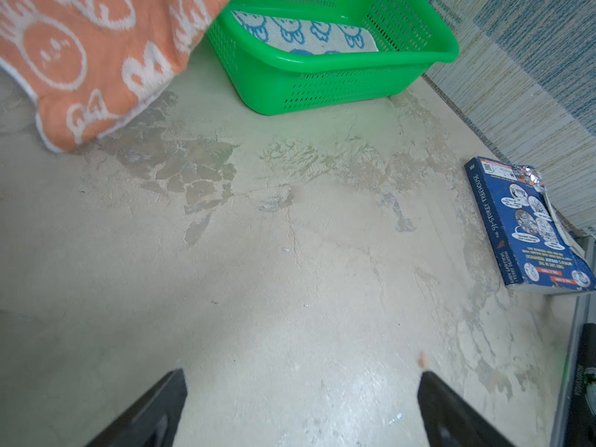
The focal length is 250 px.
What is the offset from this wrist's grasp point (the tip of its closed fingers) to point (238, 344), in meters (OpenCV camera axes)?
(-0.049, 0.042, 0.108)

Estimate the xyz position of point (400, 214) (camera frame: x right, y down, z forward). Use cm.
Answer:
(13.5, -1.2, 32.4)

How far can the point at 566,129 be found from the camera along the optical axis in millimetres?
425

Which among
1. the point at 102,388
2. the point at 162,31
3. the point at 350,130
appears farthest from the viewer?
the point at 350,130

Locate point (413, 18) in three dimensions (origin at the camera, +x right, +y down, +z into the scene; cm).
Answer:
(19.5, -32.1, 40.7)

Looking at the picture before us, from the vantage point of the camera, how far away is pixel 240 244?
238mm

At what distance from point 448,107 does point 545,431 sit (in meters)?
0.481

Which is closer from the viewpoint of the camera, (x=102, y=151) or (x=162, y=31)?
(x=162, y=31)

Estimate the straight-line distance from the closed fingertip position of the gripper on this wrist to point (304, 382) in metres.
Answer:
0.135

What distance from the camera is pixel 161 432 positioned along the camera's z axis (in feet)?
0.261

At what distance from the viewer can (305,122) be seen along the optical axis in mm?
334

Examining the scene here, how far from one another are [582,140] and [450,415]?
593mm

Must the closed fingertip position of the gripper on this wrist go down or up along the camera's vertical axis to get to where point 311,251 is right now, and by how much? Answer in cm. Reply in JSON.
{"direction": "up", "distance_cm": 2.2}

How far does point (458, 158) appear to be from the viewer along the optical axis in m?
0.425

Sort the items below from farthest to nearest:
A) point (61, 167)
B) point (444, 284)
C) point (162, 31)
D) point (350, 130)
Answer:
point (350, 130) → point (444, 284) → point (61, 167) → point (162, 31)

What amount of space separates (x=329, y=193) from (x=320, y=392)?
0.188 m

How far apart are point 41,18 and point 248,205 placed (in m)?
0.188

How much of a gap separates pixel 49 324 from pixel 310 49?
410mm

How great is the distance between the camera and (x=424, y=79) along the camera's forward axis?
0.535m

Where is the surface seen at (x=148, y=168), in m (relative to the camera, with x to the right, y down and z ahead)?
(-0.140, -0.048, 0.238)

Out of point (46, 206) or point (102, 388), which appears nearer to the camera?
point (102, 388)

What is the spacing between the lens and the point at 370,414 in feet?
0.706

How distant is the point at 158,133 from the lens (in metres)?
0.256

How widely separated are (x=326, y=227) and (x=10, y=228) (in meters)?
0.256

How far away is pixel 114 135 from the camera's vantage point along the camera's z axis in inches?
9.43

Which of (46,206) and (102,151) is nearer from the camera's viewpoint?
(46,206)

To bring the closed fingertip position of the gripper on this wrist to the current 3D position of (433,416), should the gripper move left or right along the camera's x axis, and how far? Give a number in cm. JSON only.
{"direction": "right", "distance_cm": 4.3}
